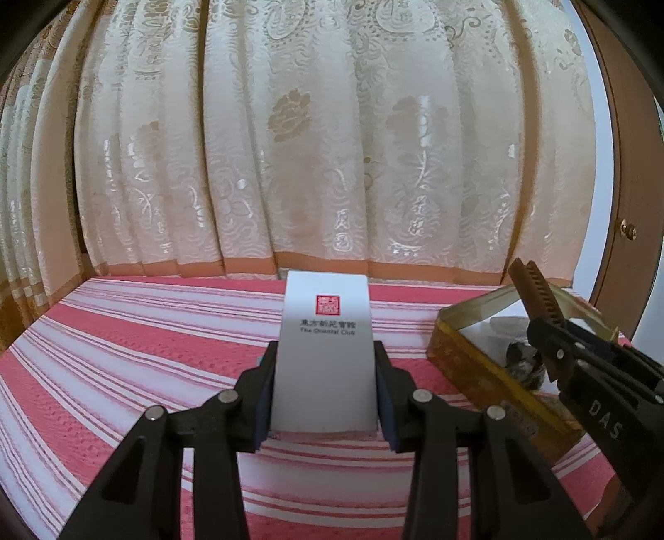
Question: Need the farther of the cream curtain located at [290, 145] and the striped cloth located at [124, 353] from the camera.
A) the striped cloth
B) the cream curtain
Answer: B

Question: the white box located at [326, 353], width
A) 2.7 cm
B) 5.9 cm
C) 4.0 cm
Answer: C

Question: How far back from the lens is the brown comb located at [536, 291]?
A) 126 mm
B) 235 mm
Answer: A

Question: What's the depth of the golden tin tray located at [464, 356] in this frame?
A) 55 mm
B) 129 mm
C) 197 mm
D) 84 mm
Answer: C

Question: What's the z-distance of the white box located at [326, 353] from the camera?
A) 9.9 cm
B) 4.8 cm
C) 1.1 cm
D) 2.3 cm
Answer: A

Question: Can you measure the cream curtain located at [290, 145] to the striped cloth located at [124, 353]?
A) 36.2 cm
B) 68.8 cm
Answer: A

